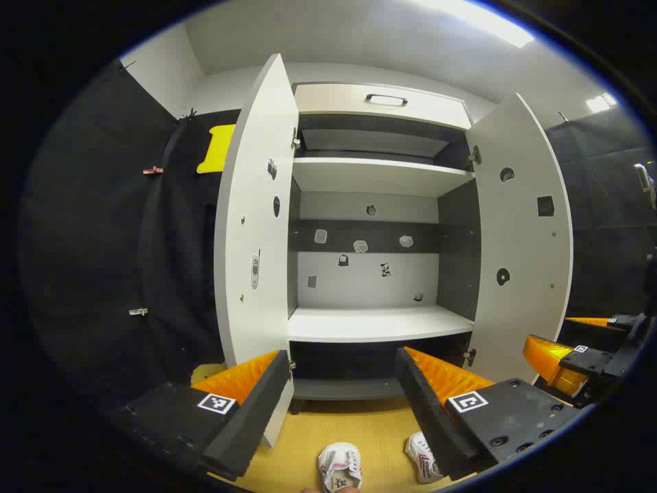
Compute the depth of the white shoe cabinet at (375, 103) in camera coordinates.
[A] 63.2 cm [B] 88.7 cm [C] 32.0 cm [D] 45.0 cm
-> D
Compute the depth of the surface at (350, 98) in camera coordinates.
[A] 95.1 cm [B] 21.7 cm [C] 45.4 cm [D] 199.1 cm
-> C
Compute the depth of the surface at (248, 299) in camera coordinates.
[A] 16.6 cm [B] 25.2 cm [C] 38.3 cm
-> B
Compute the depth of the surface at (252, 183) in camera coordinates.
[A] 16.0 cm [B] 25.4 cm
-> B
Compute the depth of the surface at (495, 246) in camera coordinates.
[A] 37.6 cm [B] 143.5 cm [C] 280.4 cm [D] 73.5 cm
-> A
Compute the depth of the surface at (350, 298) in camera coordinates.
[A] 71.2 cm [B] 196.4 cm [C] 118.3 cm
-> A
